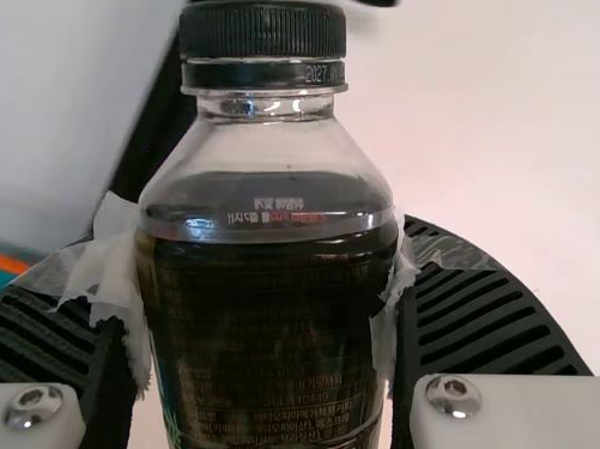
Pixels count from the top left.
Prompt: How far would I have to move to get from the point at (231, 10) to the point at (559, 192) in a straight line? Give it in cm. Leave out the unit.
Response: 49.7

Prompt: Compared with the point at (231, 10), is the point at (83, 152) closer to the camera?
Response: No.

Prompt: When you look at this photo, can you tell me which of the two, the point at (558, 210) or the point at (264, 83), is positioned farther away from the camera that took it?
Response: point at (558, 210)

Prompt: Depth estimate for the point at (105, 82), please. Give it in cm. Leave out the unit.
Response: 38.4

Prompt: the point at (559, 192) vs the point at (414, 70), which is further away
Response: point at (559, 192)

Prompt: Quick check: how far is the point at (105, 82) from the point at (264, 83)? Give it in cm. Leave out the unit.
Response: 34.0

Prompt: Work out how far the point at (414, 70) is from the point at (558, 210). Give it in cm. Leave out the unit.
Response: 25.1

